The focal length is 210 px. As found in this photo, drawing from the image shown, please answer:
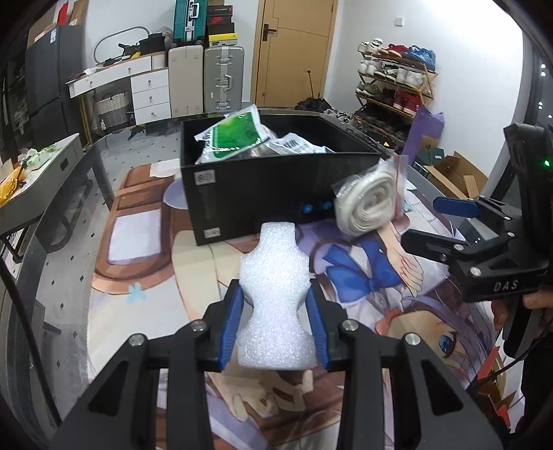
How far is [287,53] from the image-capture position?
176.2 centimetres

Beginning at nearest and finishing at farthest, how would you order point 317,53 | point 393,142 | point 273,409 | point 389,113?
1. point 273,409
2. point 393,142
3. point 389,113
4. point 317,53

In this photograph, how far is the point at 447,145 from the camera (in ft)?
3.514

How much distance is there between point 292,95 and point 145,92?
1.656m

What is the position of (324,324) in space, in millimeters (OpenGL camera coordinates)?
(20, -39, -81)

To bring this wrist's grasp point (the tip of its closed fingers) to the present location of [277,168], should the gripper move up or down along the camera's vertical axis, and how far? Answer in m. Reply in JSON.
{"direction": "up", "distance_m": 0.079}

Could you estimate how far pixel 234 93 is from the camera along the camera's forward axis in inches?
61.65

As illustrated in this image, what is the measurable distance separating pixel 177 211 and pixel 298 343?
0.172 meters

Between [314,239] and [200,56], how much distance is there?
188.4 centimetres

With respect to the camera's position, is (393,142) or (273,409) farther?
(393,142)

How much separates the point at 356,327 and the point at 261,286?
53 mm

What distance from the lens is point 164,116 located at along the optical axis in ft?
4.958

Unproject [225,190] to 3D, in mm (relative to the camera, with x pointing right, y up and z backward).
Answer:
(-35, 28, -145)

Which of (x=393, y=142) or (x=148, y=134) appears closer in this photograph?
(x=393, y=142)

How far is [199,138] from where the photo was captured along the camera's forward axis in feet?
0.629

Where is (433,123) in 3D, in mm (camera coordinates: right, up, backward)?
(1062, 716, -992)

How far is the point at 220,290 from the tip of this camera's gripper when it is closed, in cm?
4.3

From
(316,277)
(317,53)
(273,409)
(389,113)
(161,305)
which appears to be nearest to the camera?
(273,409)

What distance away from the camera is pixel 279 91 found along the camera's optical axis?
6.904 feet

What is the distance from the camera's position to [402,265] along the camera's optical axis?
17.9cm

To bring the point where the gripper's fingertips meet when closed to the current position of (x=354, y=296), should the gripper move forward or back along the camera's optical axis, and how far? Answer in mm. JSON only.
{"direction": "forward", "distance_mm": 22}

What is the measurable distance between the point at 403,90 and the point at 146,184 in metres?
1.715

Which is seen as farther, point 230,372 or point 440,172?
point 440,172

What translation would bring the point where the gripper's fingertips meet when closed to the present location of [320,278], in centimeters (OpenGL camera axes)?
(3.6, -0.3, -3.2)

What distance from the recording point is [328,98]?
2253 millimetres

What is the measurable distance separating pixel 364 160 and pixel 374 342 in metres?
0.159

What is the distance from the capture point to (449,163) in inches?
39.51
